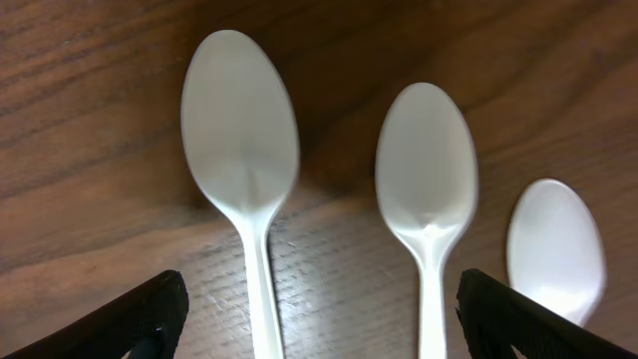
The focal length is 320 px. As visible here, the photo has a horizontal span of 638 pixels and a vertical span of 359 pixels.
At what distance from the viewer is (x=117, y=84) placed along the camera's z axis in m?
0.113

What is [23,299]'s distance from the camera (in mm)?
128

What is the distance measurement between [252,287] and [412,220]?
0.225ft

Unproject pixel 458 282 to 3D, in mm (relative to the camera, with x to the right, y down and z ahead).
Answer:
(59, 43, 133)

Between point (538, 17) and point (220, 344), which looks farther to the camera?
point (220, 344)

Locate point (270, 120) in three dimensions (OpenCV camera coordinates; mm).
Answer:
(-16, -21, 117)

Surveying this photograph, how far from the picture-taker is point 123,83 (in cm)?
11.3

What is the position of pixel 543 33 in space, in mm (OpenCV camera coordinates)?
(81, -52, 114)

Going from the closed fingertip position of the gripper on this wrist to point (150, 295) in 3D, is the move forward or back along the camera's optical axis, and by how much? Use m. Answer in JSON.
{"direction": "back", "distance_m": 0.018}

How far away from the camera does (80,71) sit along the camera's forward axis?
0.112 metres

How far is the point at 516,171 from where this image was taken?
0.124 metres

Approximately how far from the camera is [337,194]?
0.406ft

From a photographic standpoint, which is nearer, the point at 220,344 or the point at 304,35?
the point at 304,35

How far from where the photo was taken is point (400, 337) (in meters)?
0.137

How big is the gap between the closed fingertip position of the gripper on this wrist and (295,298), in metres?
0.041

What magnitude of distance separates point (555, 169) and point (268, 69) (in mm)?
116

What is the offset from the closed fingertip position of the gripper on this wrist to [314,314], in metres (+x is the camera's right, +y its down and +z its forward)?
(0.000, 0.022, 0.039)

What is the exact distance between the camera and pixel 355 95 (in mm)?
117

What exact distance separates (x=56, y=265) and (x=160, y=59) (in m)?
0.091

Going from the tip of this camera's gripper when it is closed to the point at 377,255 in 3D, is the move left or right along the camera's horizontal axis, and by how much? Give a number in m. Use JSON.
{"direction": "right", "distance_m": 0.025}

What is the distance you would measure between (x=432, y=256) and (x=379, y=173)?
0.134 ft

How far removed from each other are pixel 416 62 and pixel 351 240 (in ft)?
0.232

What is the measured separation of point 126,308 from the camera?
0.069 meters

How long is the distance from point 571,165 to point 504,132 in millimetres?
31
